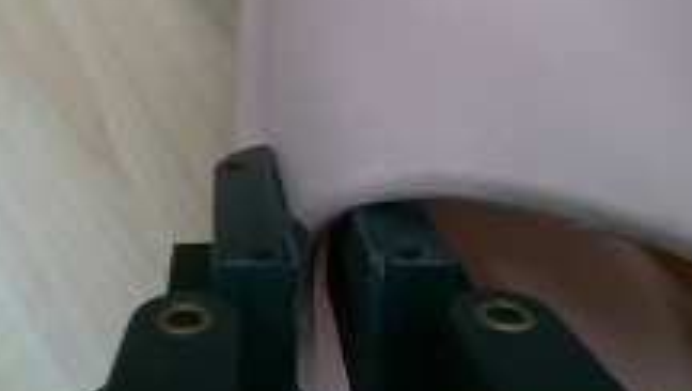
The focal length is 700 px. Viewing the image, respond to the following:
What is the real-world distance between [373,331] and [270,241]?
1.5 centimetres

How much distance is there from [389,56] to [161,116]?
100 millimetres

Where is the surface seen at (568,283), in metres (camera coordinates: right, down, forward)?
(0.051, 0.020, 0.175)

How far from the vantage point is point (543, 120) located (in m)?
0.095

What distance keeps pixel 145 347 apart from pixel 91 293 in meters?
0.115

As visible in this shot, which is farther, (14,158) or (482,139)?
(14,158)

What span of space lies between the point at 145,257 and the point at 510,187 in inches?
4.35

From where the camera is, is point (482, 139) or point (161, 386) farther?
point (482, 139)

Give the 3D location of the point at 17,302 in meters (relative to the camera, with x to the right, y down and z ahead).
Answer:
(-0.083, 0.027, 0.168)

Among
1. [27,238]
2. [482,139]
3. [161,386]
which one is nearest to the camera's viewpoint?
[161,386]

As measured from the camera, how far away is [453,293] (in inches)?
3.06

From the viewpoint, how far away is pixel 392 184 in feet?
0.292

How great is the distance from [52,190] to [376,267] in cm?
12.6

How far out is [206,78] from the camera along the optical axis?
18.4 cm

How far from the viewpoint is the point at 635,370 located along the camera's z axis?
0.557 feet

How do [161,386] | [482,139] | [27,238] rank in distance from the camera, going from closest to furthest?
[161,386] → [482,139] → [27,238]

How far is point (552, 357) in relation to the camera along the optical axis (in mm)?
67

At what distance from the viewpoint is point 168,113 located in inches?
7.14

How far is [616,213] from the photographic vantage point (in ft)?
0.304

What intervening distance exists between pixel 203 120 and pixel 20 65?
5.4 cm

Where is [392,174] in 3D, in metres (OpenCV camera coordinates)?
(0.005, -0.003, 0.089)

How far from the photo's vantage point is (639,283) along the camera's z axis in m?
0.173

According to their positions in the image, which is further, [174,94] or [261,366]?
[174,94]
